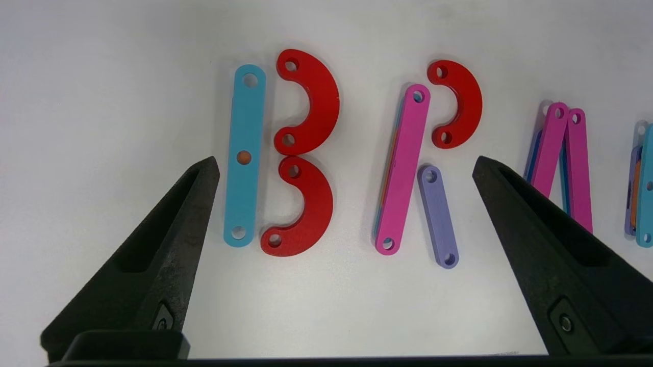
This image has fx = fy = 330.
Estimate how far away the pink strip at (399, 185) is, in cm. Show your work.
Physical size ≈ 13.1 cm
Edge pixels: (385, 254), (420, 84)
Apparent size = √((420 - 385)² + (254 - 84)²) = 174 px
Depth = focal length × physical size / apparent size = 330 × 13.1 / 174 = 24.8 cm
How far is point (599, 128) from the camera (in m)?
0.307
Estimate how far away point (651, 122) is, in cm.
32.2
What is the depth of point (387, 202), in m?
0.247
